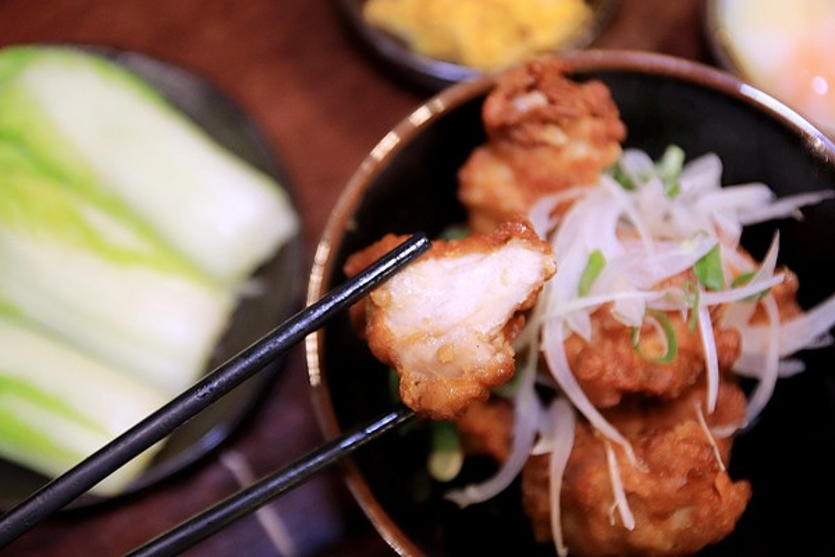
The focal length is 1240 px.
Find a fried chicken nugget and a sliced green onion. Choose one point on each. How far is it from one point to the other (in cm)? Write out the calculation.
Fried chicken nugget: at (454, 315), depth ≈ 27.8 cm
Sliced green onion: at (444, 451), depth ≈ 33.0 cm
Offset across the image ≈ 3.8 cm
Depth offset = 33.0 − 27.8 = 5.2 cm
Straight-line distance = √(offset across the image² + depth offset²) = √(3.8² + 5.2²) = 6.4 cm
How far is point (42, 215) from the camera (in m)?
0.39
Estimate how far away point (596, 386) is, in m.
0.30
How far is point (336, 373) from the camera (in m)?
0.32
